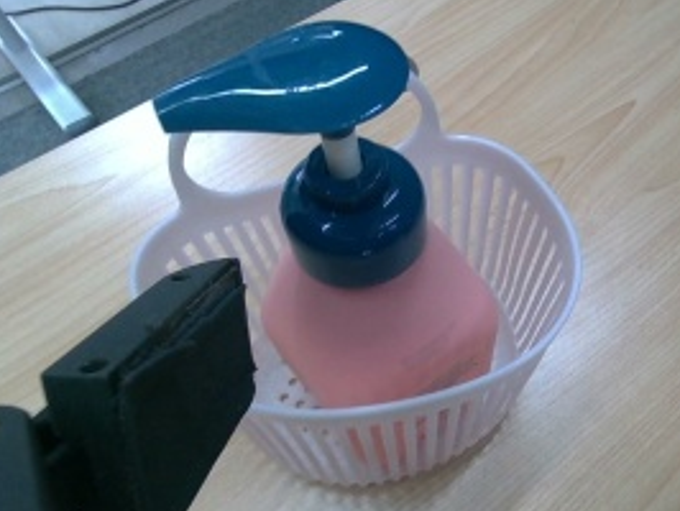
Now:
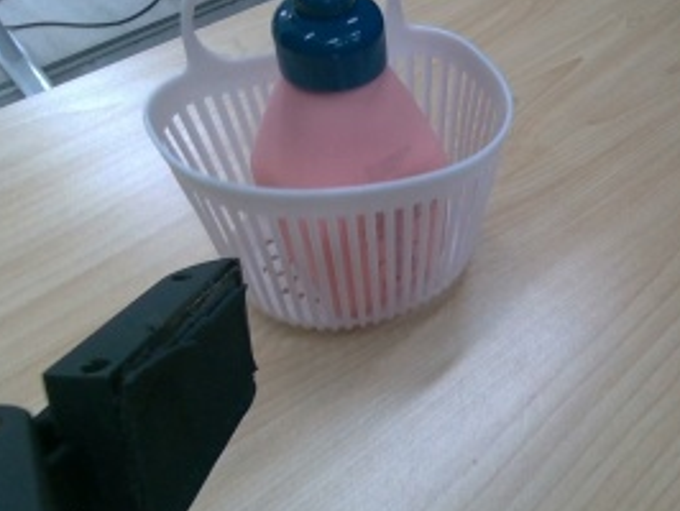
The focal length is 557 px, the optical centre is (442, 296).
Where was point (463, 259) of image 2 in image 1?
[512, 400]
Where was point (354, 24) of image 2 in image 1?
[390, 206]
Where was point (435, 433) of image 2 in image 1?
out of view
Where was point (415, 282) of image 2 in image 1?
[458, 441]
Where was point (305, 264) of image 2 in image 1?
[330, 451]
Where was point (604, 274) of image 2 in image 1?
[672, 397]
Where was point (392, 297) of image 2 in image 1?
[431, 458]
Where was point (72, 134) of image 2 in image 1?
[64, 216]
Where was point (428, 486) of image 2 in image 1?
out of view
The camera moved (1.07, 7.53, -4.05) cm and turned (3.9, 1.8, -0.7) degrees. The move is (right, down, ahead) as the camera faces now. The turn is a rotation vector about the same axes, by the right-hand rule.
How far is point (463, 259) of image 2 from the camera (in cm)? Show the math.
In image 1: (512, 400)
Lens distortion: small
Without the rotation = (512, 400) rotated by (-3.9, -1.8, 0.7) degrees = (494, 440)
Parallax in y = 440 − 259 = 181 px
Pixels from centre = 440 − 296 = 144 px
Depth = (focal length × move down − pixels from centre × move ahead) / parallax = (557 × 7.53 − 144 × (-4.05)) / 181 = (4194.21 − (-583.2)) / 181 = 4777.41 / 181 = 26.4 cm
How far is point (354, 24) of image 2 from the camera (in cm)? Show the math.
In image 1: (390, 206)
Lens distortion: small
Without the rotation = (390, 206) rotated by (-3.9, -1.8, 0.7) degrees = (374, 244)
Parallax in y = 244 − 24 = 220 px
Pixels from centre = 244 − 296 = -52 px
Depth = (focal length × move down − pixels from centre × move ahead) / parallax = (557 × 7.53 − (-52) × (-4.05)) / 220 = (4194.21 − 210.6) / 220 = 3983.61 / 220 = 18.1 cm
